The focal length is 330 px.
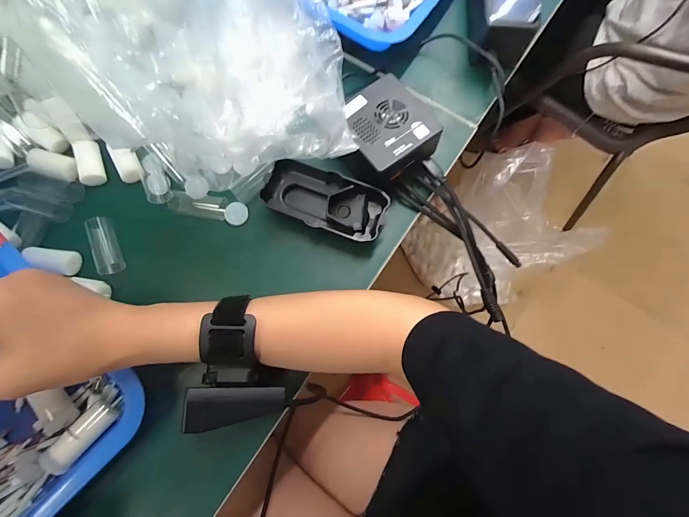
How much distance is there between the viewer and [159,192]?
30.8 centimetres

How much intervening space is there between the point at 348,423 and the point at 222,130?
366 millimetres

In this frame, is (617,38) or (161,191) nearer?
(161,191)

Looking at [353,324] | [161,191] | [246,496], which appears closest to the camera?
[353,324]

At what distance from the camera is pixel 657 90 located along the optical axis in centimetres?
61.7

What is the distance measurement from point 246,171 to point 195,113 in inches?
2.66

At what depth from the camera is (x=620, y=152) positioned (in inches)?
29.27

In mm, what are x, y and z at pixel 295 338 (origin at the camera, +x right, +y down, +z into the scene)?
(-36, 58, 242)

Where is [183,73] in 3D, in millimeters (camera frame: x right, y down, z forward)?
(-162, -187, 334)

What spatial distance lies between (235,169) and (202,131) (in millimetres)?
43

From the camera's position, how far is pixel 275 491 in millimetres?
387

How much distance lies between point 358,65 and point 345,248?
20.4 cm

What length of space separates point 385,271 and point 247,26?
0.76 metres

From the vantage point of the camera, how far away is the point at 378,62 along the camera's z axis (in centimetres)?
35.7

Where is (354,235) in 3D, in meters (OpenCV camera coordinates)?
(0.009, -0.021, 0.298)

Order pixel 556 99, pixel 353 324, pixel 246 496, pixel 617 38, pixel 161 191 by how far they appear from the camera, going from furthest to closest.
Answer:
1. pixel 556 99
2. pixel 617 38
3. pixel 246 496
4. pixel 161 191
5. pixel 353 324

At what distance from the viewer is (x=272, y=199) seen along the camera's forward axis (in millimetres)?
308

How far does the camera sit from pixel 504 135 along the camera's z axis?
111.5cm

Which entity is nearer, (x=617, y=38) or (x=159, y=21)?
(x=159, y=21)

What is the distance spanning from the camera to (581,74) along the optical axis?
27.41 inches

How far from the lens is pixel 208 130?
0.31 m

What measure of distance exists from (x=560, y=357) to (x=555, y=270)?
0.884 ft

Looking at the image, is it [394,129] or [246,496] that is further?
[246,496]
